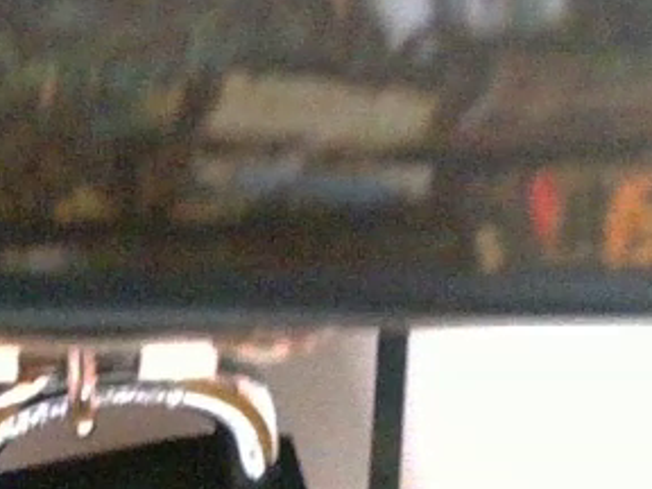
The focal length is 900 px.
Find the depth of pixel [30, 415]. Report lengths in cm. 7.3 cm
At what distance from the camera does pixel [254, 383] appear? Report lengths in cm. 8.4 cm
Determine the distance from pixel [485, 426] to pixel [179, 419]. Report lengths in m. 0.038 m
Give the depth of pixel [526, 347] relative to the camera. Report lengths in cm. 11.7 cm
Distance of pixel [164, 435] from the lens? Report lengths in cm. 9.9 cm
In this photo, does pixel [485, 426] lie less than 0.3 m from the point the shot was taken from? Yes
